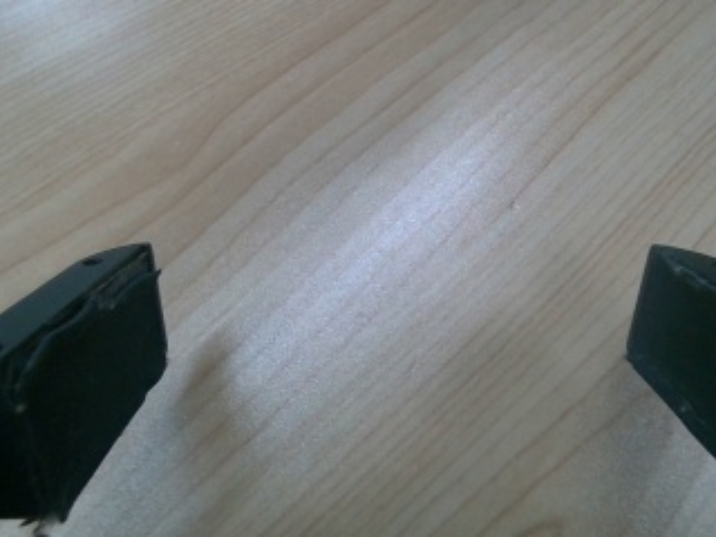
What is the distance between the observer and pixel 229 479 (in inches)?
3.93

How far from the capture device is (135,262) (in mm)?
84

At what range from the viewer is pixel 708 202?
0.125 m

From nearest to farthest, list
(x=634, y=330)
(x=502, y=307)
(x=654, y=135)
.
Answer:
1. (x=634, y=330)
2. (x=502, y=307)
3. (x=654, y=135)

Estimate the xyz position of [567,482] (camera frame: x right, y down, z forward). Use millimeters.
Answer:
(43, 44, 98)

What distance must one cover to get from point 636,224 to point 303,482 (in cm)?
10.2

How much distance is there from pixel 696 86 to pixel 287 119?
0.399 feet

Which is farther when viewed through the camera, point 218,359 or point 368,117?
point 368,117

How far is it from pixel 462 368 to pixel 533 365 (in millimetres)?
16

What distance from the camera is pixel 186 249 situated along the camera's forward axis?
0.122 m

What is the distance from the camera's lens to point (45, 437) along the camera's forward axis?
6.2cm

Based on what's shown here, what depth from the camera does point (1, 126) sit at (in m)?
0.138

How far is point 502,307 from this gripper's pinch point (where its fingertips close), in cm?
2.3

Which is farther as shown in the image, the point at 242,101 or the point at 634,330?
the point at 242,101

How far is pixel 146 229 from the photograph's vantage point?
0.407ft

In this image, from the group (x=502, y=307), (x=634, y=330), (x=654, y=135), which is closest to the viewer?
(x=634, y=330)

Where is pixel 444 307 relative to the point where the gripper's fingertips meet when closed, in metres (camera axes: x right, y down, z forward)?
(0.008, 0.007, 0.003)

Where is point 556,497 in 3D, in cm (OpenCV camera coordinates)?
(4.0, 4.7, 9.7)

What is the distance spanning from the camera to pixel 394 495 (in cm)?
9.8

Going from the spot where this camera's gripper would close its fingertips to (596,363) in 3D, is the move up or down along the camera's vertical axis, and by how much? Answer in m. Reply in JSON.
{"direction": "down", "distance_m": 0.019}

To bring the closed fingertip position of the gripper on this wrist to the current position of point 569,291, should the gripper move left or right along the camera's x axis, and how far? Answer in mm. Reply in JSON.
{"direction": "right", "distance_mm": 39}

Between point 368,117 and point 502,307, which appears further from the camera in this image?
point 368,117

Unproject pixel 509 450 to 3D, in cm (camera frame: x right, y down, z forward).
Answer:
(3.2, 3.8, 10.1)

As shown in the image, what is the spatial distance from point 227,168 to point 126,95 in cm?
4.2

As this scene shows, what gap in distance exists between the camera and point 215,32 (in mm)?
152

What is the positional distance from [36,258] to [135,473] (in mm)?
60
